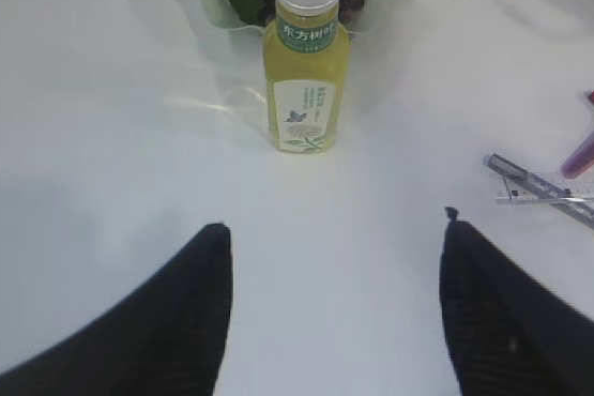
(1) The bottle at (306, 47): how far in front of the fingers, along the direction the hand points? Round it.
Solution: 23cm.
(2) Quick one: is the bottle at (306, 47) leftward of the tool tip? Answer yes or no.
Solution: Yes.
